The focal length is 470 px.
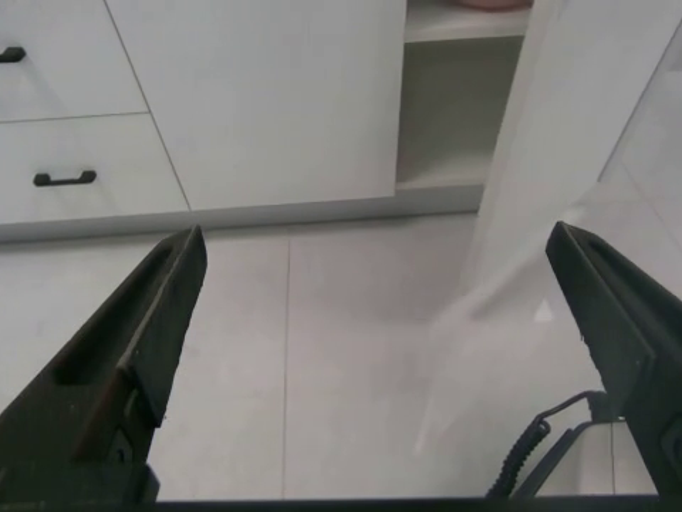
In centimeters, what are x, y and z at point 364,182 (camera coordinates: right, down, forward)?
(4.4, -13.6, 86.0)

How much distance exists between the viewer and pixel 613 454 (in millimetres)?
691

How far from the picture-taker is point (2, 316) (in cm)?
88.0

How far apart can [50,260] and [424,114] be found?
2.791 ft

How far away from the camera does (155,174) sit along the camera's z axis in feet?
2.676

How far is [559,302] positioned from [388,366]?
1.139 feet

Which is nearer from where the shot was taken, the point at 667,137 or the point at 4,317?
the point at 4,317

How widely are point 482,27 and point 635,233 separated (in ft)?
1.953

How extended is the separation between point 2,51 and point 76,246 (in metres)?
0.443

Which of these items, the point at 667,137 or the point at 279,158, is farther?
the point at 667,137

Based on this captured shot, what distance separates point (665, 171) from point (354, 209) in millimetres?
775

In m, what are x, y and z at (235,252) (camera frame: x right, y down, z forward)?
(-0.218, -0.008, 0.962)

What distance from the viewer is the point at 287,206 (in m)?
0.954

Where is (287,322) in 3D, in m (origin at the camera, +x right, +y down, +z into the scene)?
(-0.097, 0.121, 0.856)

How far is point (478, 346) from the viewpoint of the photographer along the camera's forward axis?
2.669ft

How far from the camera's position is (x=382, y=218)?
3.302 ft

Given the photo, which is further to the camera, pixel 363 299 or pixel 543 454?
pixel 363 299

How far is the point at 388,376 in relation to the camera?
783mm

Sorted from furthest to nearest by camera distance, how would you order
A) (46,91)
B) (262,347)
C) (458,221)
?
(458,221), (262,347), (46,91)

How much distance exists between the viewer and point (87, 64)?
0.657 meters

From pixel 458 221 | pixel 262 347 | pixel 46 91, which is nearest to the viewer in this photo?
pixel 46 91

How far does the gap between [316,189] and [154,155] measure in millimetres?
285

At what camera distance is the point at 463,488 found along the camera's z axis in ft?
2.175
